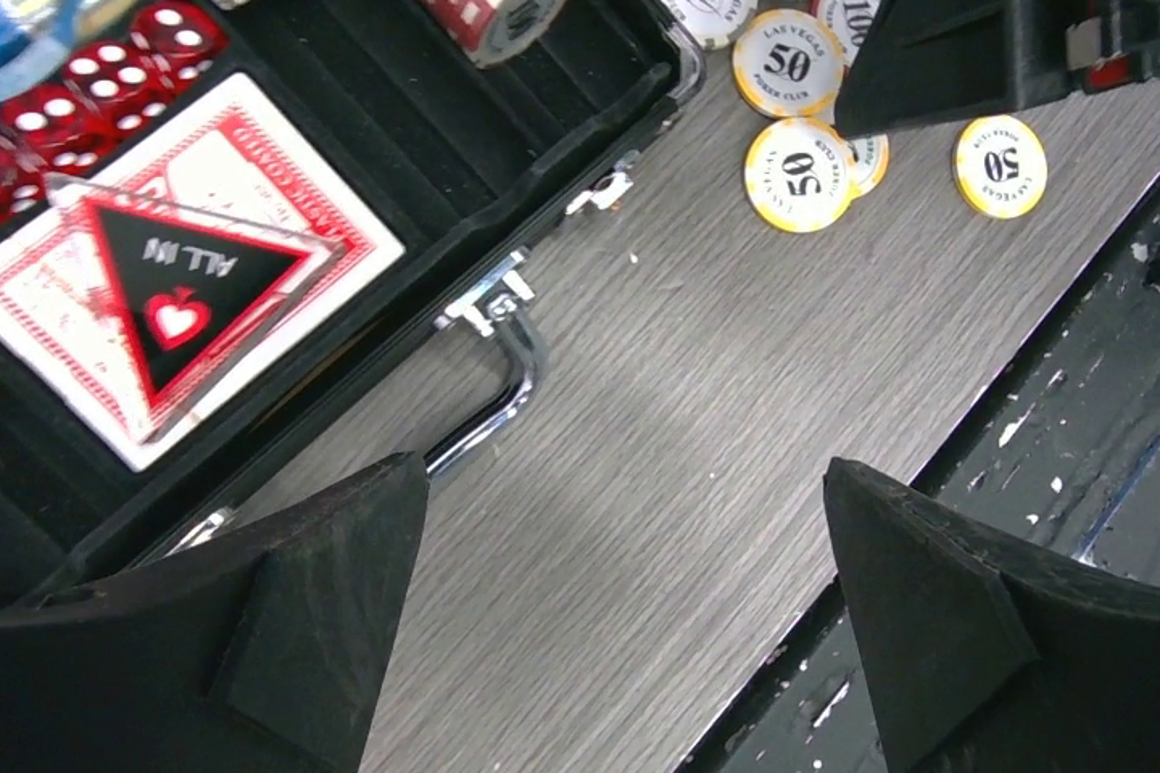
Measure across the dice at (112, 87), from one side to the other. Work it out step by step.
Real span ≈ 1.9 cm
Edge pixels: (93, 106), (145, 55)
Span in pixels = √((145 − 93)² + (106 − 55)²) = 73 px
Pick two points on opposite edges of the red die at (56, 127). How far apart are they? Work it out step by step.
Real span ≈ 1.7 cm
Edge pixels: (34, 152), (81, 101)
Span in pixels = √((81 − 34)² + (152 − 101)²) = 69 px
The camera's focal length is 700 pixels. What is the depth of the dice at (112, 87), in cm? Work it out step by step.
Distance from the camera = focal length × real span / span in pixels = 700 × 1.9 / 73 = 18.2 cm
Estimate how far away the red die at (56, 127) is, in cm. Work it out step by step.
Distance from the camera = focal length × real span / span in pixels = 700 × 1.7 / 69 = 17.2 cm
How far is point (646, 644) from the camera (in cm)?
23.1
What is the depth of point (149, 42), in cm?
18.3
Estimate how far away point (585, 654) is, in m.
0.226
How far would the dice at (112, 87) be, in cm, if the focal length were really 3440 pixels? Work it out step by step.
Distance from the camera = focal length × real span / span in pixels = 3440 × 1.9 / 73 = 89.5 cm
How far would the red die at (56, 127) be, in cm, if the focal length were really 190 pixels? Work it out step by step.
Distance from the camera = focal length × real span / span in pixels = 190 × 1.7 / 69 = 4.7 cm
